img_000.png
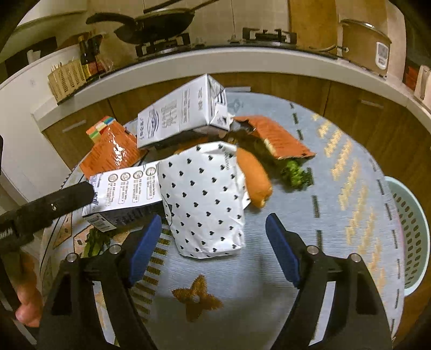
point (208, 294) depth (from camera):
11.2 cm
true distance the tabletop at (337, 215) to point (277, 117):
18.3 cm
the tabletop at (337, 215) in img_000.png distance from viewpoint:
13.4 cm
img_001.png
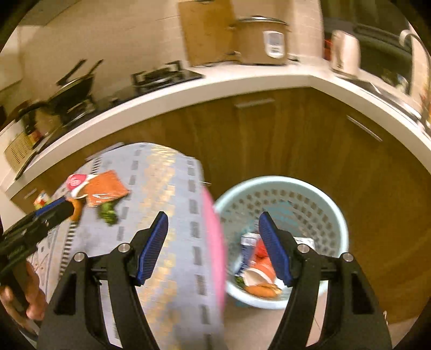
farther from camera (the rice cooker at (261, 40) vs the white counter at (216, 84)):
the rice cooker
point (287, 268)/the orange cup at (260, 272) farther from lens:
the orange cup at (260, 272)
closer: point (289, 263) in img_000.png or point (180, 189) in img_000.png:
point (289, 263) in img_000.png
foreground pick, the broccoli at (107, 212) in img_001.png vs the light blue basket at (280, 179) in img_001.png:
the broccoli
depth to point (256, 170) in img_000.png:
14.9 cm
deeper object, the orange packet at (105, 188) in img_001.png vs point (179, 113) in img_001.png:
point (179, 113) in img_001.png
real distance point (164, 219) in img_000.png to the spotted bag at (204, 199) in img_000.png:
7.3 cm
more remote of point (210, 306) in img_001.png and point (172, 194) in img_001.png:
point (172, 194) in img_001.png
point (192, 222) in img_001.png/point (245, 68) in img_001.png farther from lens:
point (245, 68) in img_001.png
